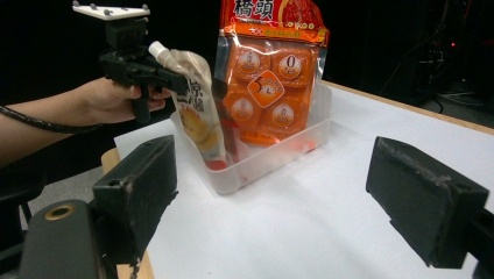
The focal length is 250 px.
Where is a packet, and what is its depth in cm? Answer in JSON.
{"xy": [273, 37], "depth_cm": 41.6}
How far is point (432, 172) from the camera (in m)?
0.064
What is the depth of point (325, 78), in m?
1.687
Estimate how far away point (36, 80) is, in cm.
101.8
